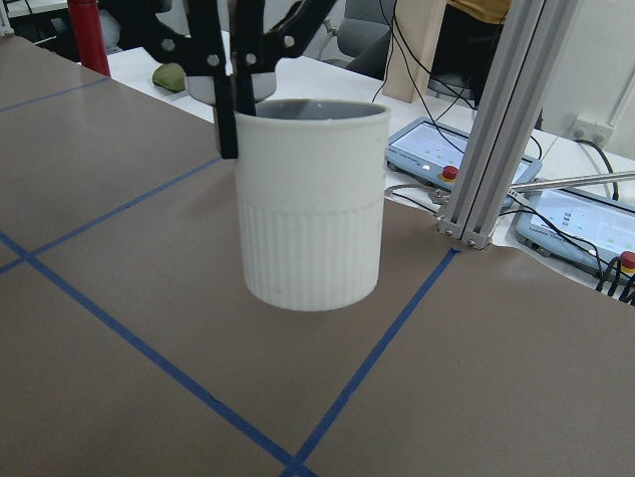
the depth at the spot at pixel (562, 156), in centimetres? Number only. 108.5
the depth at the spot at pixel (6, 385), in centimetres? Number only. 42.0
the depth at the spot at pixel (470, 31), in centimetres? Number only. 143.0
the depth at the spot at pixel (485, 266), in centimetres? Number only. 59.6
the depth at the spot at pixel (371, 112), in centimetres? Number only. 29.4
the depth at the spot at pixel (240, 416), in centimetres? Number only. 41.5
